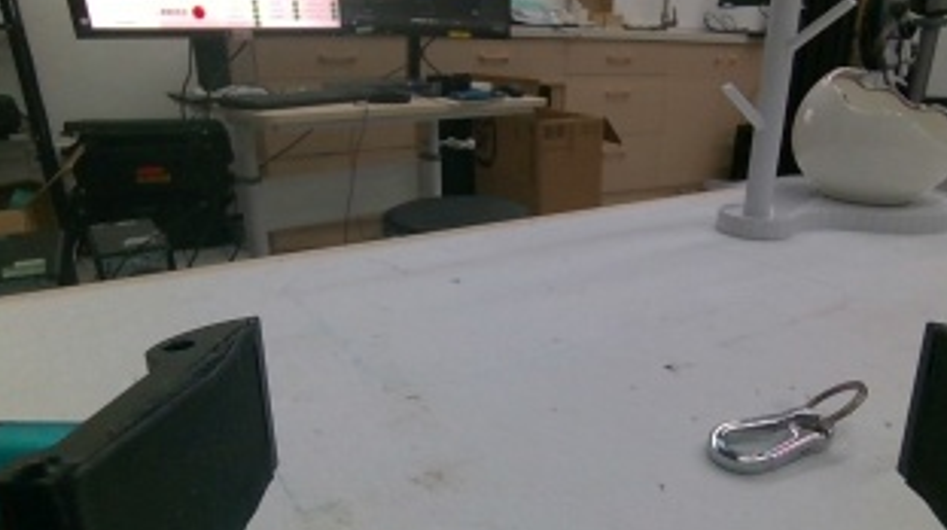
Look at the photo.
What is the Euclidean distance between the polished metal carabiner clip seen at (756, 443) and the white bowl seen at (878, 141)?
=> 386 mm or so.
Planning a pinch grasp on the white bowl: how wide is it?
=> Something like 126 mm.
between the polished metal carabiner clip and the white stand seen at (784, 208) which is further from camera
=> That would be the white stand.
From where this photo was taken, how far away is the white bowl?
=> The white bowl sits about 515 mm away.
